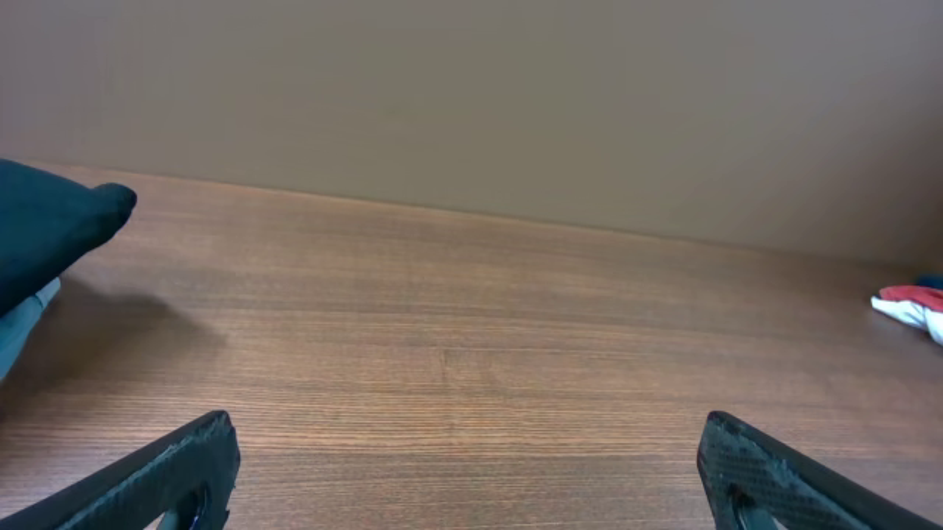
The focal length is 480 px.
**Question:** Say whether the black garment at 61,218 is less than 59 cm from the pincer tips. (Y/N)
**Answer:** Y.

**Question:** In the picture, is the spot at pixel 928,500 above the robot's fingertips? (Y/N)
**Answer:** N.

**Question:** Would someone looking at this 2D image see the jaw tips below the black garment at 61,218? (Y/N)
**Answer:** Y.

